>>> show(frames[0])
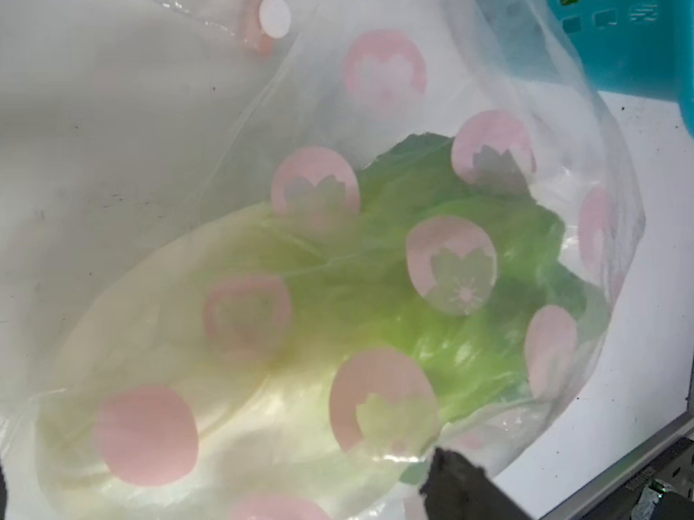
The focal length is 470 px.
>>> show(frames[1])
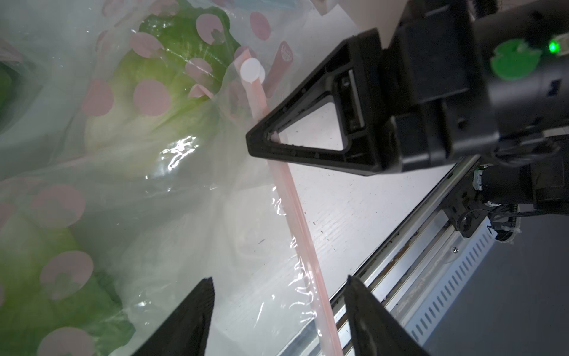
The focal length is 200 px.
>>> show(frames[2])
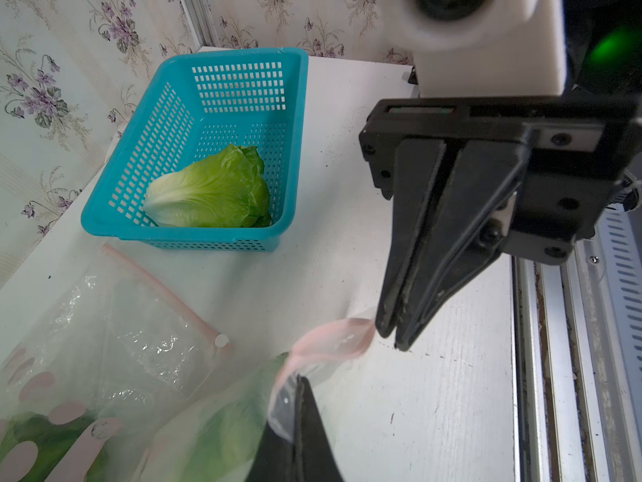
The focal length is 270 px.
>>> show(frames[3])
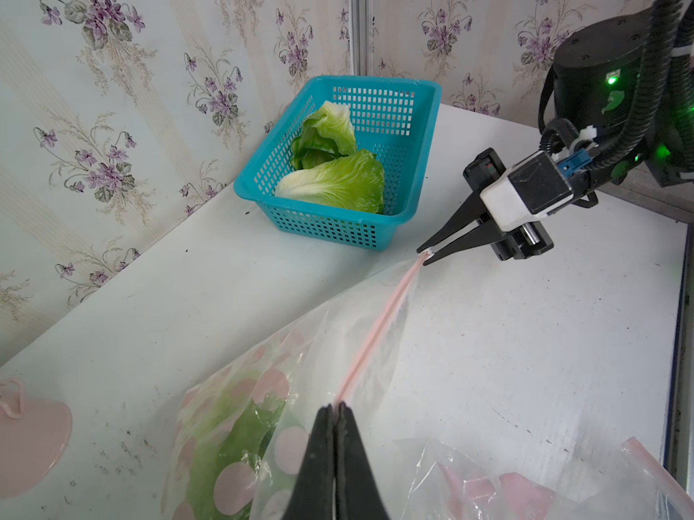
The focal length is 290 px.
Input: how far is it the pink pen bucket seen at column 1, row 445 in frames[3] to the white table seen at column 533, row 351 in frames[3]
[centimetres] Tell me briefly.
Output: Close to 57.4 cm.
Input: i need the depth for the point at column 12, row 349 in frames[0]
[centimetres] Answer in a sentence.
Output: I'd say 14.2 cm.
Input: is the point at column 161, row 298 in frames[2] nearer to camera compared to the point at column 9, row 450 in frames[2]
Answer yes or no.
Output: No.
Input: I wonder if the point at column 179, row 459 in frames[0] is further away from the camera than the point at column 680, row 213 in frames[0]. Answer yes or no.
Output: No.
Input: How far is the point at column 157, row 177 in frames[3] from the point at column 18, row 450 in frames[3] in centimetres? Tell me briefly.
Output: Around 38.2 cm, point to point.
